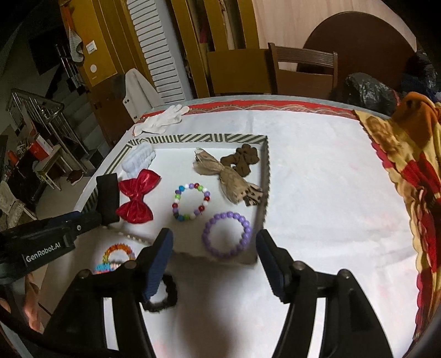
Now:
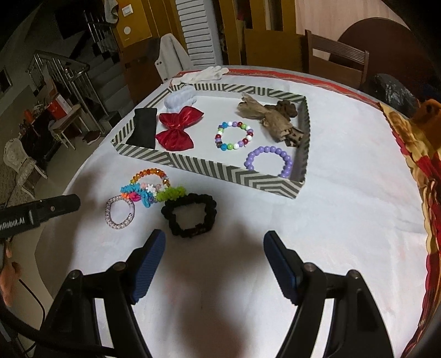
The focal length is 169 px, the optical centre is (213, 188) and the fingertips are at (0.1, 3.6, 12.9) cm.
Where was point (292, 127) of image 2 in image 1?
[249, 186]
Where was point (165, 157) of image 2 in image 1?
[127, 236]
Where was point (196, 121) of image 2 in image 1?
[154, 185]
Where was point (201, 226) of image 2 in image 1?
[166, 304]
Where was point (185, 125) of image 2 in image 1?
[143, 193]
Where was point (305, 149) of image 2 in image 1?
[265, 207]
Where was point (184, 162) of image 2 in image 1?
[145, 239]
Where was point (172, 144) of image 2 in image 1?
[133, 217]
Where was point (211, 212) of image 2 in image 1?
[172, 291]
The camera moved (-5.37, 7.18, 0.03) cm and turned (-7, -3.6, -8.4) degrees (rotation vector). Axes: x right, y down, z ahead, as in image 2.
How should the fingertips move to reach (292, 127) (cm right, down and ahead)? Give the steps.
In image 1: (249, 186)
Lens distortion: too large to triangulate
Depth: about 22.6 cm
Right of the camera: about 12.1 cm
Down from the camera: about -9.3 cm
From the fingertips = (right, down, depth) - fingertips = (12.1, -9.3, 22.6) - (0.1, 3.6, 12.9) = (12.0, -12.9, 9.7) cm
Between the fingers? no
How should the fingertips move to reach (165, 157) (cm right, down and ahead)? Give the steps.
In image 1: (127, 236)
Lens distortion: too large to triangulate
Depth: about 23.5 cm
Right of the camera: about -6.9 cm
Down from the camera: about -4.5 cm
From the fingertips = (right, down, depth) - fingertips = (-6.9, -4.5, 23.5) - (0.1, 3.6, 12.9) = (-7.0, -8.1, 10.6) cm
Between the fingers? no
